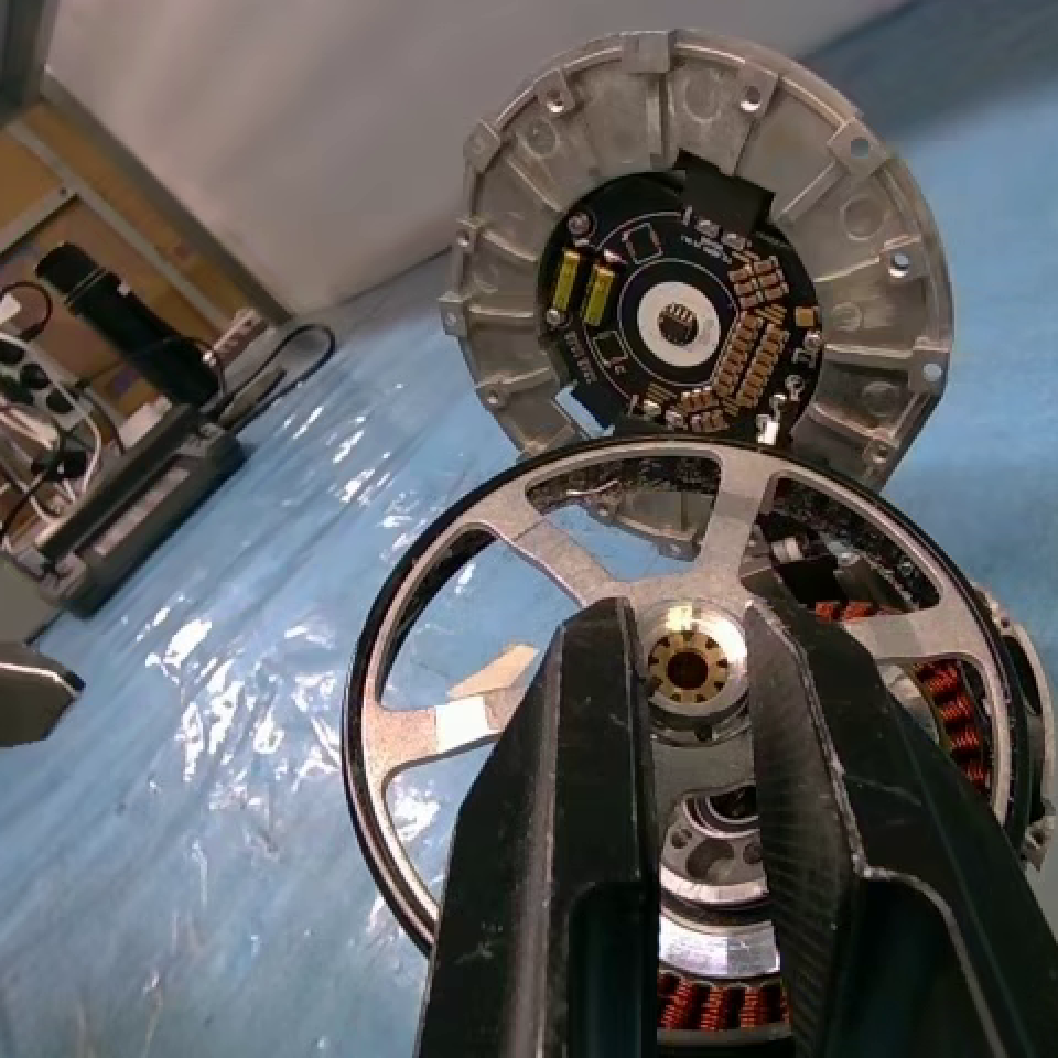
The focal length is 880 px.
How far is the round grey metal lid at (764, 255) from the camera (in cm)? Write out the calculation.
Actual size ≈ 8.4 cm
Opposite edges: (457, 228), (946, 272)
Apparent size = √((946 − 457)² + (272 − 228)²) = 491 px
Distance from the camera = focal length × actual size / apparent size = 880 × 8.4 / 491 = 15.1 cm
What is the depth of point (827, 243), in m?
0.132
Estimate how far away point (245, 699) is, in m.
0.370
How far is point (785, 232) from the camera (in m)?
0.134
